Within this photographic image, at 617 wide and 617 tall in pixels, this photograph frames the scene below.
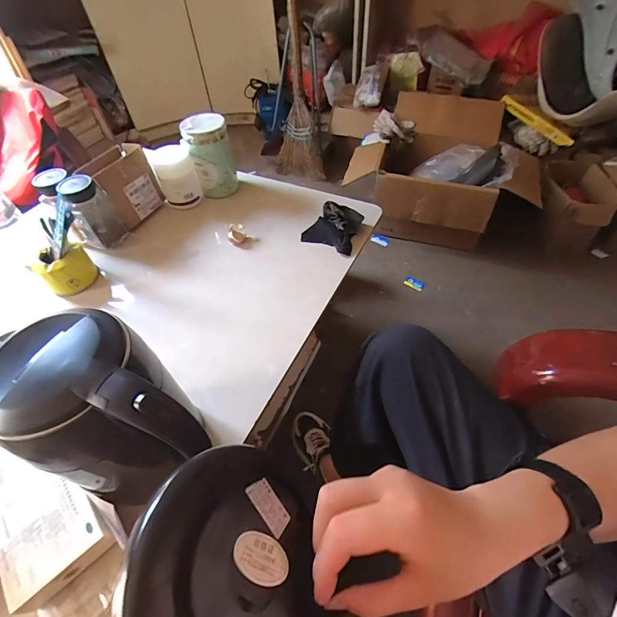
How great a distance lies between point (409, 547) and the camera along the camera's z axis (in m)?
0.201

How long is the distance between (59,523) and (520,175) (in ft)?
4.708

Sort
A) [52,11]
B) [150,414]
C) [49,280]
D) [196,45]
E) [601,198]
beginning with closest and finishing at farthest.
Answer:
[150,414] < [49,280] < [601,198] < [52,11] < [196,45]

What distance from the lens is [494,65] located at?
5.312 ft

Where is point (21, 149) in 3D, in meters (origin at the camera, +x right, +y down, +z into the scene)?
(-0.924, -0.513, 1.133)

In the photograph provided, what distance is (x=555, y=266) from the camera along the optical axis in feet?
4.226

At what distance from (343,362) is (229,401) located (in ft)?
2.049

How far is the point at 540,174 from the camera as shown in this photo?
1229mm

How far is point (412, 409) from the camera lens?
1.678ft

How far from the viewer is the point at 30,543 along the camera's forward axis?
1.278 ft

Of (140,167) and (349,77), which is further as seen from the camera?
(349,77)

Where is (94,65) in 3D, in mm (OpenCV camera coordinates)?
(-1051, -1193, 1729)

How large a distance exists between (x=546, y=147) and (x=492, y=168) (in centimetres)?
43.4

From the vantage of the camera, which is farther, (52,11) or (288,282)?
(52,11)

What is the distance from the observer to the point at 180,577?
187 mm

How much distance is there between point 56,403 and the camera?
0.926 ft

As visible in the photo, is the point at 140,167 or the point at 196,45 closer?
the point at 140,167

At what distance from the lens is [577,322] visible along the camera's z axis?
1320 mm

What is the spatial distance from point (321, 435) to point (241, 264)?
0.471 meters

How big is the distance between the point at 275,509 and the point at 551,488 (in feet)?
0.702

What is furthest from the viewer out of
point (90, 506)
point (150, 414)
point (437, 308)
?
point (437, 308)

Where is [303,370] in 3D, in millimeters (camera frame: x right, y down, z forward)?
(-12, 171, 967)

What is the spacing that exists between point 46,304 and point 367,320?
88.3 centimetres
